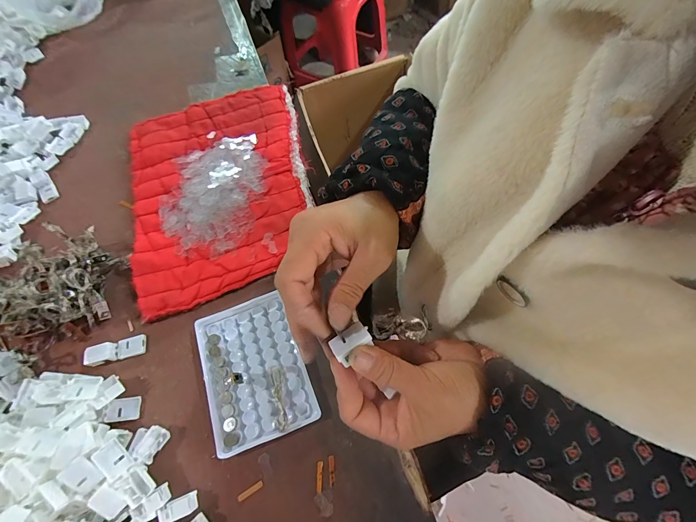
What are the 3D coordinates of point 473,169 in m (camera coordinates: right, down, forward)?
(0.081, -0.059, 0.205)

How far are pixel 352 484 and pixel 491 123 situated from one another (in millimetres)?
291

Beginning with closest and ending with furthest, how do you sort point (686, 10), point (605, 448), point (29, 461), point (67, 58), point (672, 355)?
point (686, 10) < point (672, 355) < point (605, 448) < point (29, 461) < point (67, 58)

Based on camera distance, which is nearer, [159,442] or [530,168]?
[530,168]

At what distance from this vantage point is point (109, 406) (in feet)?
0.966

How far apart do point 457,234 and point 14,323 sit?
1.405ft

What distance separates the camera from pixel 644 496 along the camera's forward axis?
0.681 feet

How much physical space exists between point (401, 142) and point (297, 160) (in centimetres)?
18.4

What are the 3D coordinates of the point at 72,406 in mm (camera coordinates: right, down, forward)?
(-247, 130, 284)

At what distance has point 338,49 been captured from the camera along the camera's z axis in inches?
49.30

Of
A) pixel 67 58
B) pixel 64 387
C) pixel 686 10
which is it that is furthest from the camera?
pixel 67 58

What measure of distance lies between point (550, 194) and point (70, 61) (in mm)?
763

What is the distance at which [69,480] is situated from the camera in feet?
0.813

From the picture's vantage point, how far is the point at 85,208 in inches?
16.21

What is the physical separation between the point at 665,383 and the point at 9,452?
0.449m

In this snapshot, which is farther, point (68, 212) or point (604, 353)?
point (68, 212)

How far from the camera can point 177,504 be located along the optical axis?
253 millimetres

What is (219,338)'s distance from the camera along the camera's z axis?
12.56 inches

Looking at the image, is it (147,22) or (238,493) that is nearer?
(238,493)

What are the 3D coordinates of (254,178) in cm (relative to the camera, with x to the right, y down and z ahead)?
(-11.8, -10.3, 39.8)

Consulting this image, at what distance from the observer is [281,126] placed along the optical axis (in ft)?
1.438

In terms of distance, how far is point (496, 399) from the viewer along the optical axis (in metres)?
0.202

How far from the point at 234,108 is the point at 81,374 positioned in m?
0.378
